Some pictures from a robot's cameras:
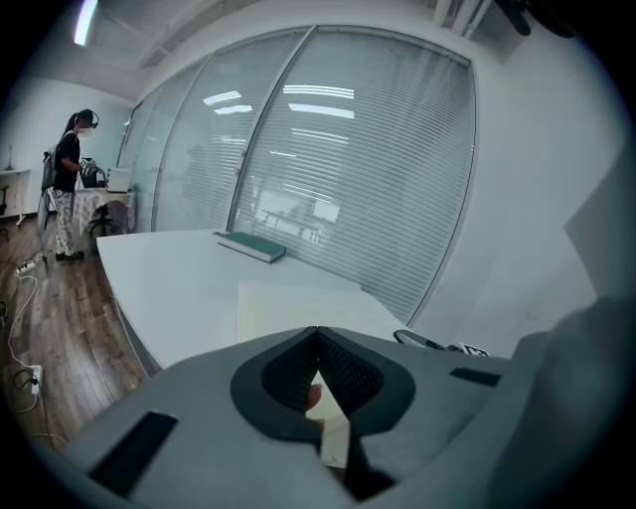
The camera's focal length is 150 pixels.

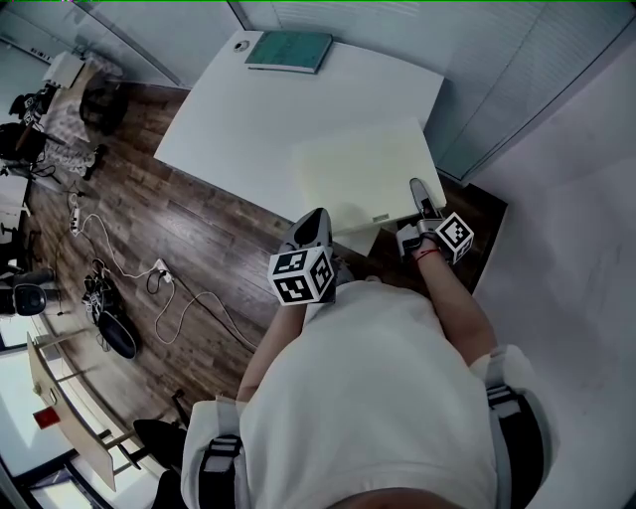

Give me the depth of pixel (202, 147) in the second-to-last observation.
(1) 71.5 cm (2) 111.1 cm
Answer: 1
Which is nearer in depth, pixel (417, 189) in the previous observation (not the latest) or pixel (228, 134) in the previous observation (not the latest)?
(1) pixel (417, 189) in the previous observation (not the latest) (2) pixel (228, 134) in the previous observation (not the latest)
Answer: 1
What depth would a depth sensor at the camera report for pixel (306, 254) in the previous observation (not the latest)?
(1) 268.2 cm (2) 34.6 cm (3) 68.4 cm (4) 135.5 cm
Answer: 3
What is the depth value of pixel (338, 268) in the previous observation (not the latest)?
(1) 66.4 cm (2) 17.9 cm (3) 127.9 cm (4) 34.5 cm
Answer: 1
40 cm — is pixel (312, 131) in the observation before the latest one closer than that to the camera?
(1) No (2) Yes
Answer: 1
